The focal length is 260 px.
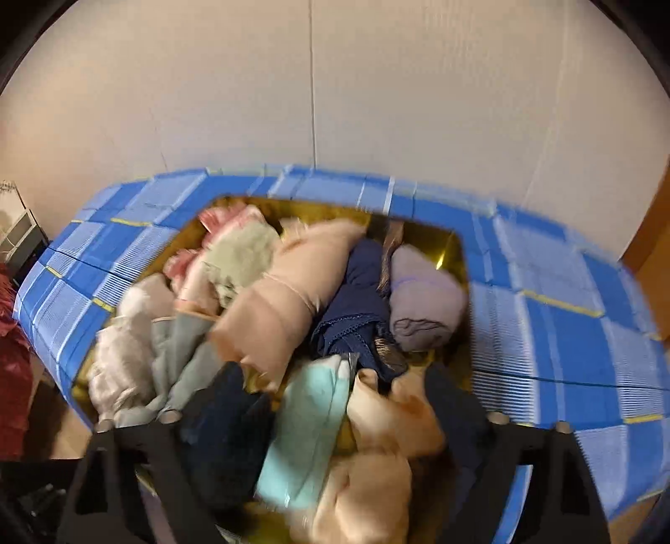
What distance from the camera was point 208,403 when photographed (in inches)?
2.82

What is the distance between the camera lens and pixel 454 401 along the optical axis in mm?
74

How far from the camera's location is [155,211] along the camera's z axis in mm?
386

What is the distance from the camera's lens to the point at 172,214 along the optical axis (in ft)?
1.220

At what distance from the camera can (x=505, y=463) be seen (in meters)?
0.043

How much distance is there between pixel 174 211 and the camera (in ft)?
1.239

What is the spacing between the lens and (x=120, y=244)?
1.075 feet

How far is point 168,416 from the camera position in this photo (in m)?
0.062

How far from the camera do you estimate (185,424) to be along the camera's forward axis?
60 millimetres
